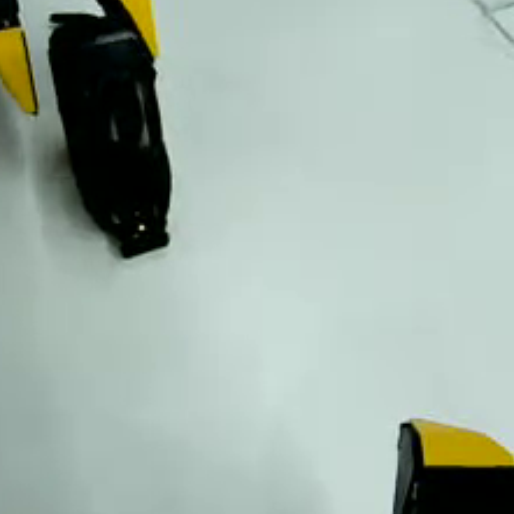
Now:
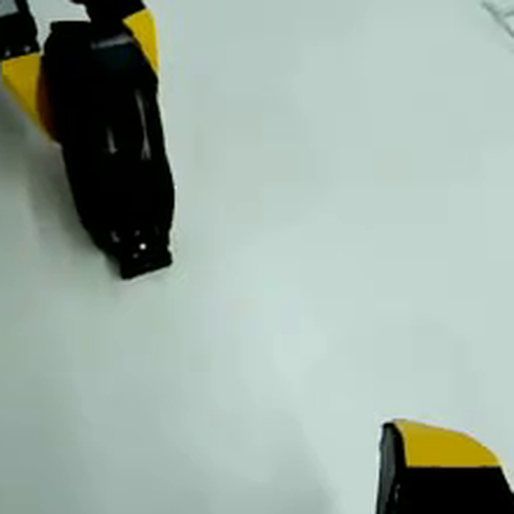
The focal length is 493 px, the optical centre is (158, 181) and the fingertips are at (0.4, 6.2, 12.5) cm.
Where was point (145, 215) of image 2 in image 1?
[143, 197]
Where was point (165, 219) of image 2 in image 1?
[163, 201]
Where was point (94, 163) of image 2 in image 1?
[97, 150]
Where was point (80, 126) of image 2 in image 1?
[85, 116]
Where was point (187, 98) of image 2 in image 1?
[184, 88]
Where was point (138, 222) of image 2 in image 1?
[137, 203]
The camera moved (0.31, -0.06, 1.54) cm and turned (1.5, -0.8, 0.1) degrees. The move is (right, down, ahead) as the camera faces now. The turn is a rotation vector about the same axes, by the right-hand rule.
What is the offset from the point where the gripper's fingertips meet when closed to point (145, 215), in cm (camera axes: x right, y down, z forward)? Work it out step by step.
Match in image 1: (143, 197)
Lens distortion: small
Without the rotation = (143, 197) rotated by (-1.5, 0.8, -0.1) degrees = (150, 210)
Shift in x = 150 - 145 = 5 px, too small to triangulate
Depth ≈ 21.0 cm
Right of the camera = (x - centre x) × depth / focal length = (145 - 158) × 21.0 / 493 = -0.6 cm
Down from the camera = (y - centre y) × depth / focal length = (215 - 181) × 21.0 / 493 = 1.4 cm
From the fingertips = (right, down, depth) - fingertips = (-0.6, 1.4, 21.0) - (0.4, 6.2, 12.5) = (-1.0, -4.8, 8.5) cm
Between the fingers? no
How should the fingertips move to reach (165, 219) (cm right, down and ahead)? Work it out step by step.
Match in image 1: (163, 201)
Lens distortion: small
Without the rotation = (163, 201) rotated by (-1.5, 0.8, -0.1) degrees = (170, 214)
Shift in x = 170 - 165 = 5 px, too small to triangulate
Depth ≈ 21.4 cm
Right of the camera = (x - centre x) × depth / focal length = (165 - 158) × 21.4 / 493 = 0.3 cm
Down from the camera = (y - centre y) × depth / focal length = (219 - 181) × 21.4 / 493 = 1.6 cm
From the fingertips = (right, down, depth) - fingertips = (0.3, 1.6, 21.4) - (0.4, 6.2, 12.5) = (-0.1, -4.6, 8.9) cm
Between the fingers? no
